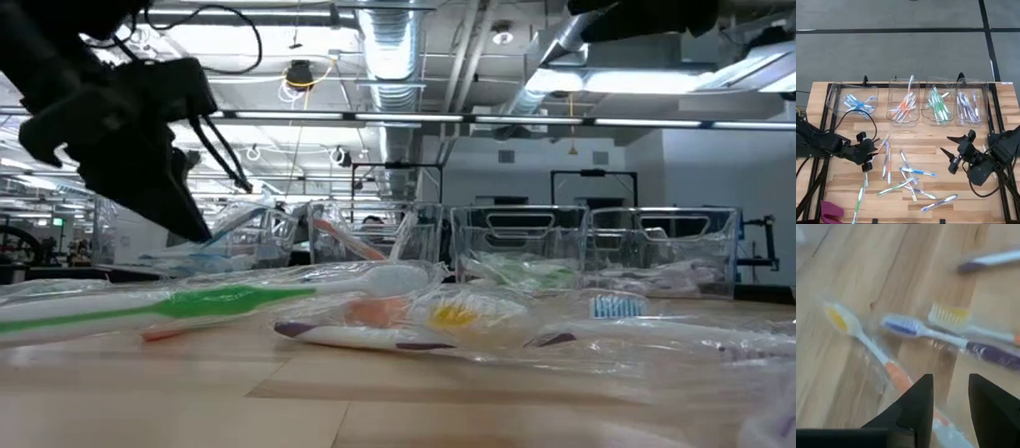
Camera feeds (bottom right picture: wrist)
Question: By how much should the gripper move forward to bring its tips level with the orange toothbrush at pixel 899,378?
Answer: Roughly 46 millimeters.

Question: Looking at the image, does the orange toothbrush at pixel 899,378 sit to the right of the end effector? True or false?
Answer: False.

